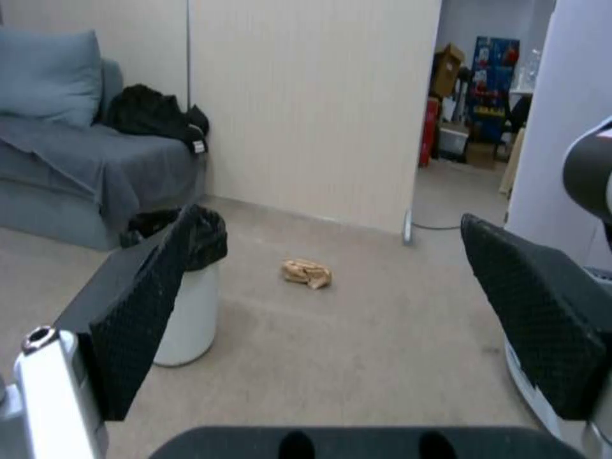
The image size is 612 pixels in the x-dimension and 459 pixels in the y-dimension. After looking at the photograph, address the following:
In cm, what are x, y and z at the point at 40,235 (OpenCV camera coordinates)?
(-106.8, 1.5, 124.2)

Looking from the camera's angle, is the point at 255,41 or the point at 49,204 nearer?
the point at 49,204

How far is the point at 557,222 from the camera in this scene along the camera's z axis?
1.433 m

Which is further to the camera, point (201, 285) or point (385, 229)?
point (385, 229)

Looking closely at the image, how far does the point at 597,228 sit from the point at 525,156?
1.292 ft

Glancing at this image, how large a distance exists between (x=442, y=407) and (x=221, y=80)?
5.118ft

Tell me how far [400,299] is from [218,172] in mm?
1191

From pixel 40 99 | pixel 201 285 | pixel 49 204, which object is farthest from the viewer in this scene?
pixel 40 99

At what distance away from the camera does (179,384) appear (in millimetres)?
731

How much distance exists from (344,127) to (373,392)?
3.690 feet

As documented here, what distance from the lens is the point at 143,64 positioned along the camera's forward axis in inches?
69.44

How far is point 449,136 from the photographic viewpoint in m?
4.113

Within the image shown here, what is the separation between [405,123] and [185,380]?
4.392 ft

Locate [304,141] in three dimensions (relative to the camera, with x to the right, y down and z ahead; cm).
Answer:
(-1.4, -36.1, 170.3)

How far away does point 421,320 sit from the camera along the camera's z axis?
3.443 feet

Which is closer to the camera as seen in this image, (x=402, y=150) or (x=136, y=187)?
(x=136, y=187)

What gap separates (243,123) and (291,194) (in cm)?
39.9

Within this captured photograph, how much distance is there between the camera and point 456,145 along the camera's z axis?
13.592ft

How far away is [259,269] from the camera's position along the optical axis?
3.993 feet

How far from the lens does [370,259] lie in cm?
140.2

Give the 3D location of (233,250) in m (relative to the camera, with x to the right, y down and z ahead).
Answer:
(-0.311, 0.065, 1.331)

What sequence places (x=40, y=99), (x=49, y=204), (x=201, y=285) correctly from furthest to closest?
(x=40, y=99) > (x=49, y=204) > (x=201, y=285)

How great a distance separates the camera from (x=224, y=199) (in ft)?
6.066
